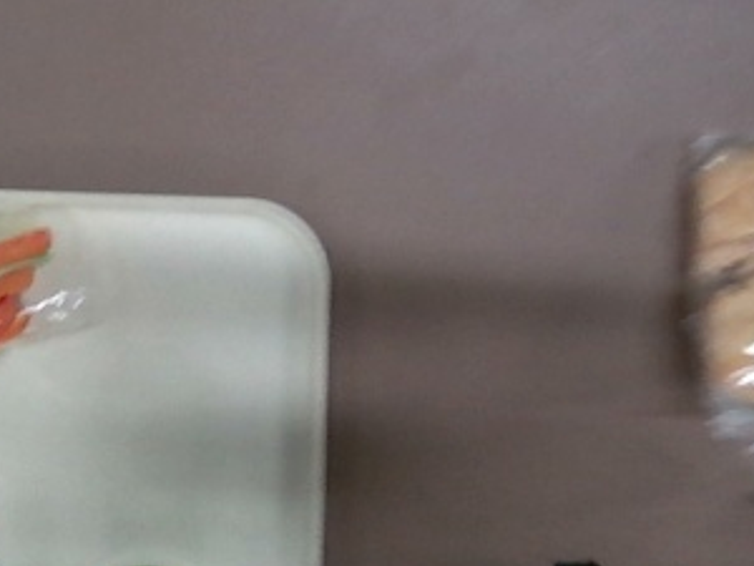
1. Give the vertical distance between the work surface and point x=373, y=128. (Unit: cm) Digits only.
0.0
